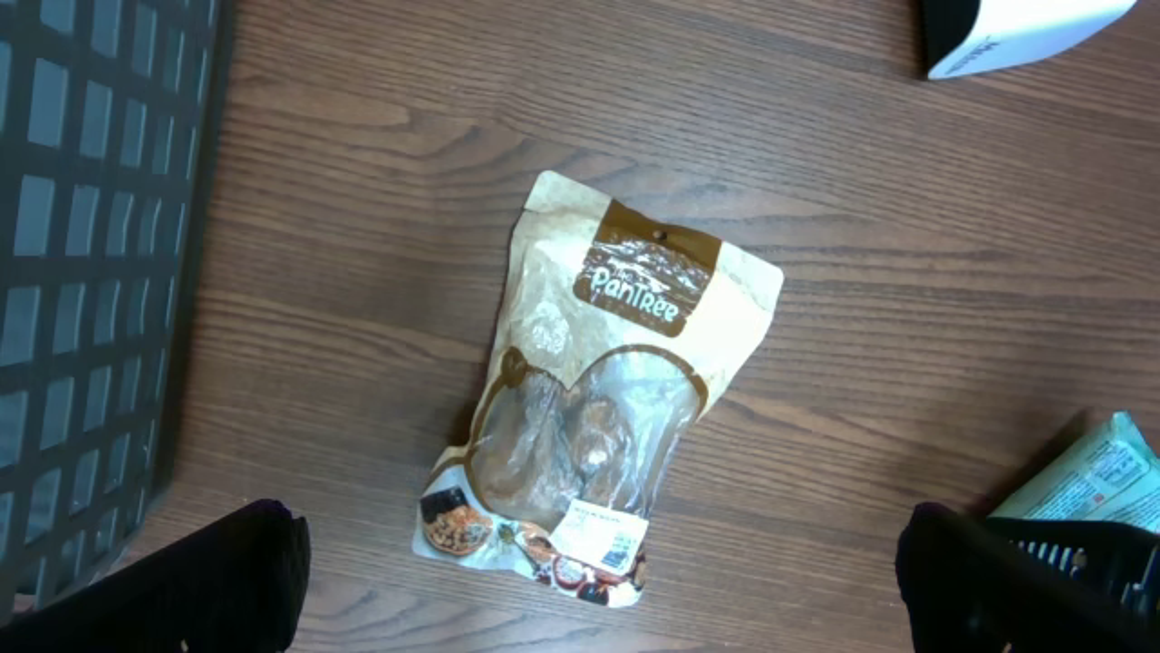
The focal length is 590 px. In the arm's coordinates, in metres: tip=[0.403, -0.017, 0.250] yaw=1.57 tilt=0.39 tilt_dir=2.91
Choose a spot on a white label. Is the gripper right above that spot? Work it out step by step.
White label: at (599, 536)
Going straight down, the gripper lands at: (542, 356)
Error right in the image ~ 0.030 m
Error up in the image ~ -0.100 m
Image right, in the arm's axes = (cos(yaw), sin(yaw)) = (cos(1.57), sin(1.57)) = (0.001, 1.000)
Image up, in the arm's axes = (-sin(yaw), cos(yaw)) = (-1.000, 0.001)
Move = error right * image right + error up * image up = 0.030 * (0.001, 1.000) + (-0.100) * (-1.000, 0.001) = (0.100, 0.030) m
Target = tip + move = (0.403, -0.017) + (0.100, 0.030) = (0.503, 0.013) m
Length of the move = sqrt(0.100**2 + 0.030**2) = 0.104 m
Lined up (within 0.02 m)? 0.104 >= 0.02, so no
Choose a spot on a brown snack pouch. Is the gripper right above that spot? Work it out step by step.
Brown snack pouch: at (638, 300)
Going straight down, the gripper lands at: (542, 356)
Error right in the image ~ 0.054 m
Error up in the image ~ 0.030 m
Image right, in the arm's axes = (cos(yaw), sin(yaw)) = (cos(1.57), sin(1.57)) = (0.001, 1.000)
Image up, in the arm's axes = (-sin(yaw), cos(yaw)) = (-1.000, 0.001)
Move = error right * image right + error up * image up = 0.054 * (0.001, 1.000) + 0.030 * (-1.000, 0.001) = (-0.030, 0.054) m
Target = tip + move = (0.403, -0.017) + (-0.030, 0.054) = (0.373, 0.037) m
Length of the move = sqrt((-0.030)**2 + 0.054**2) = 0.062 m
Lined up (within 0.02 m)? 0.062 >= 0.02, so no
